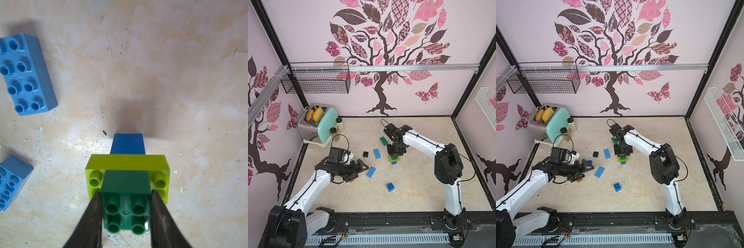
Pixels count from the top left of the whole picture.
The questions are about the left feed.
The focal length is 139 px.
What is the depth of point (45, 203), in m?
0.199
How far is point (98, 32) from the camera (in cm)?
12.7
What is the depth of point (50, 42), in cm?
13.1
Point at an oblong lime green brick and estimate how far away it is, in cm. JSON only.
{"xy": [127, 163], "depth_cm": 9.8}
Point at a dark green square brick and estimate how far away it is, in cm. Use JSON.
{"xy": [126, 182], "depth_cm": 8.5}
